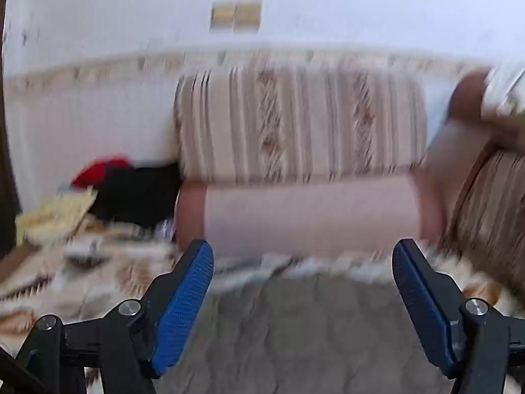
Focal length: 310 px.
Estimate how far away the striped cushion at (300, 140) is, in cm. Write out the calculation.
Physical span ≈ 33.0 cm
Opposite edges: (299, 68), (301, 181)
Apparent span = √((301 - 299)² + (181 - 68)²) = 113 px
Distance = focal length × physical span / apparent span = 310 × 33.0 / 113 = 90.5 cm
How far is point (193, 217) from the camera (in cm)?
83.9
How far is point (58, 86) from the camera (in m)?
0.940
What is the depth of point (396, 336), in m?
0.442
